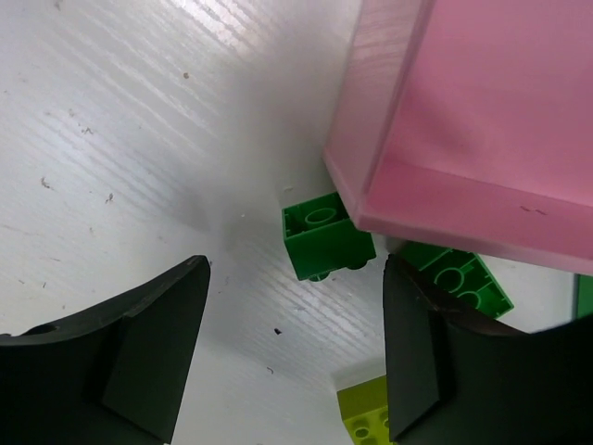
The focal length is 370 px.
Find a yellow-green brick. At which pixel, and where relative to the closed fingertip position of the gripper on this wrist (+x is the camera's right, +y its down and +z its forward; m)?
[366,418], offset (0.043, 0.084, 0.040)

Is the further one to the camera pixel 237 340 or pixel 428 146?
pixel 237 340

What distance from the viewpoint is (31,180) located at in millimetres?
149

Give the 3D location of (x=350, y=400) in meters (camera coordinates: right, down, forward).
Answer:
(0.030, 0.096, 0.198)

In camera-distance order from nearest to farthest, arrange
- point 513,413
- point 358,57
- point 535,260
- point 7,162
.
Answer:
point 513,413, point 535,260, point 358,57, point 7,162

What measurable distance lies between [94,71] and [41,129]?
0.033 metres

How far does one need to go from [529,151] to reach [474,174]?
24 millimetres

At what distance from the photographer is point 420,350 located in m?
0.096

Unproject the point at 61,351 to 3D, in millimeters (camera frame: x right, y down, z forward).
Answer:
(-40, 21, 61)

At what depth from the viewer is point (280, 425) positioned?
21.4 centimetres

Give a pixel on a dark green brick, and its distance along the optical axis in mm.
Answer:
[326, 243], 132 mm

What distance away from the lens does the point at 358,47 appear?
12.7cm

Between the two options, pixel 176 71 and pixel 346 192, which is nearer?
pixel 346 192

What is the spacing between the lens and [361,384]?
0.204 metres

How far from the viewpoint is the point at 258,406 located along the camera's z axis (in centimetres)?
20.7

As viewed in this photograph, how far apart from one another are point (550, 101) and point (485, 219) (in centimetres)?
8.1

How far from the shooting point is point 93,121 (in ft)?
0.464

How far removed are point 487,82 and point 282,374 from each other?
170 mm

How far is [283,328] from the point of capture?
0.186 m
